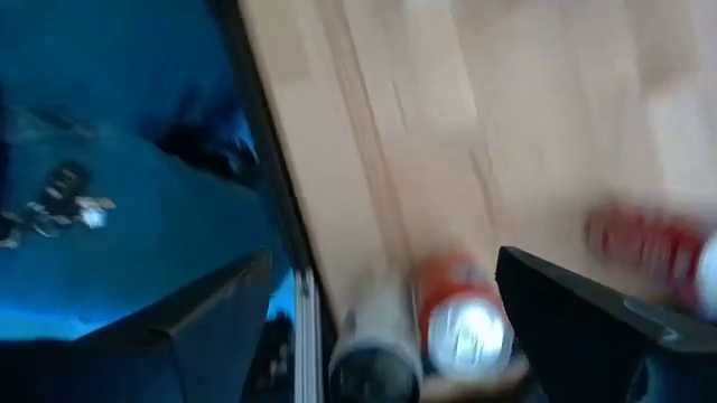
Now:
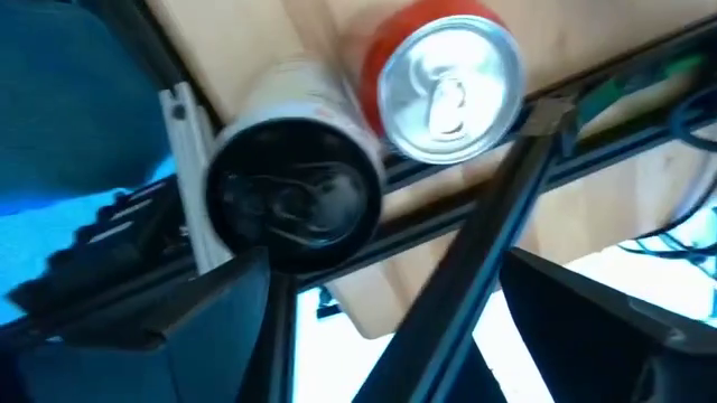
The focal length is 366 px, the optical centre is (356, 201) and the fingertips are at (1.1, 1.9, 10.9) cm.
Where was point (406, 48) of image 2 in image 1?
[445, 307]
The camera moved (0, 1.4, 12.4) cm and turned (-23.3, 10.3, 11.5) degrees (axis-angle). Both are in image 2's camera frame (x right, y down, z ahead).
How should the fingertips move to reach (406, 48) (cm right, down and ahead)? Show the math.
Match in image 1: (445, 307)
Lens distortion: small
Without the rotation = (445, 307) rotated by (23.3, -10.3, -11.5) degrees = (379, 143)
Disparity in y = 143 - 48 = 95 px
Pixels from centre = 143 - 201 = -58 px
Depth = (focal length × move down - pixels from centre × move ahead) / disparity = (366 × 1.4 - (-58) × 12.4) / 95 = (512.4 - (-719.2)) / 95 = 1231.6 / 95 = 13.0 cm
Right of the camera = (x - centre x) × depth / focal length = (406 - 356) × 13.0 / 366 = 1.8 cm
Down from the camera = (y - centre y) × depth / focal length = (48 - 201) × 13.0 / 366 = -5.4 cm
From the fingertips = (right, down, depth) - fingertips = (1.8, -5.4, 13.0) - (1.1, 1.9, 10.9) = (0.7, -7.3, 2.1) cm
Would closing now pinch that exact spot? no
